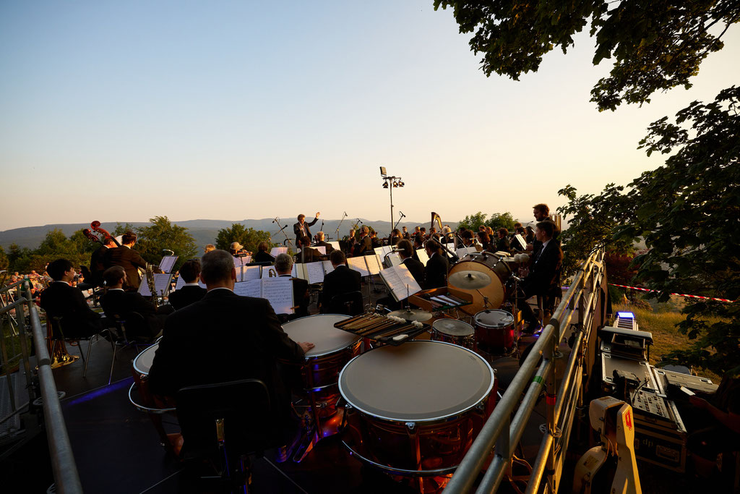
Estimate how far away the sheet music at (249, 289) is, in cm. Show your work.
Edges: (233, 288), (261, 288)
True size ≈ 35.6 cm
Apparent size = 261 − 233 = 28 px
Focal length ≈ 300 px
Distance = focal length × true size ÷ apparent size = 300 × 35.6 ÷ 28 = 381.4 cm
